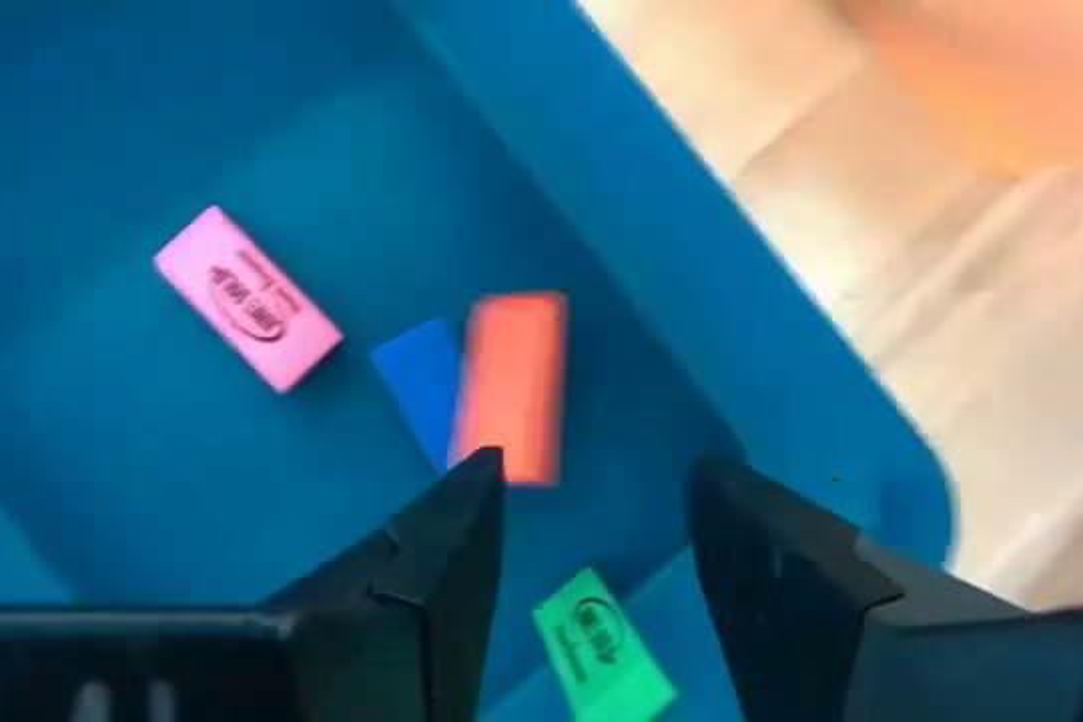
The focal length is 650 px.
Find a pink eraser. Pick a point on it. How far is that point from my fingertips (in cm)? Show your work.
Where the fingertips would meet: pixel (608, 480), depth ≈ 11.0 cm
Pink eraser: pixel (211, 261), depth ≈ 16.5 cm
Ahead = object depth − fingertip depth = 16.5 − 11.0 = 5.5 cm
Right of the fingertips ≈ -9.6 cm
Down from the fingertips ≈ -4.6 cm
Total distance = √(ahead² + right² + down²) = √(5.5² + (-9.6)² + (-4.6)²) = 12.0 cm
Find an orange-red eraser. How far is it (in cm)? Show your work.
Pixel: (514, 353)
Opposite edges: (461, 384), (561, 390)
Size in the image = √((561 − 461)² + (390 − 384)²) = 100 px
Real size ≈ 2.5 cm
Depth = focal length × real size ÷ size in the image = 650 × 2.5 ÷ 100 = 16.2 cm
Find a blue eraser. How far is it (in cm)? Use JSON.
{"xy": [416, 359], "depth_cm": 16.9}
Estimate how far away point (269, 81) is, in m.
0.177
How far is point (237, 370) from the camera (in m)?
0.173
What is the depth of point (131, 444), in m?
0.171
